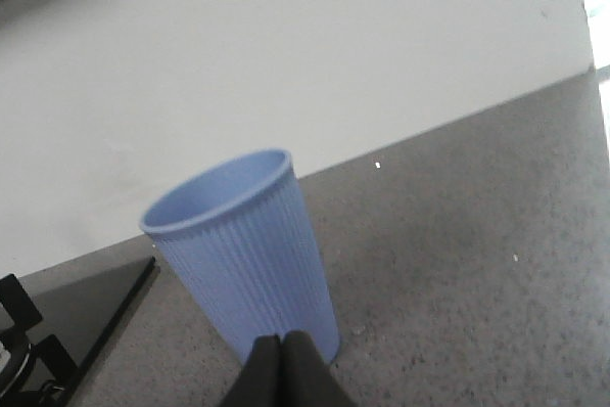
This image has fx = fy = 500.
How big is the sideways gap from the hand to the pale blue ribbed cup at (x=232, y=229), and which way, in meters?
Left by 0.023 meters

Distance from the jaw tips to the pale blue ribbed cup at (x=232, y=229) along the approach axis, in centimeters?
10.6 centimeters

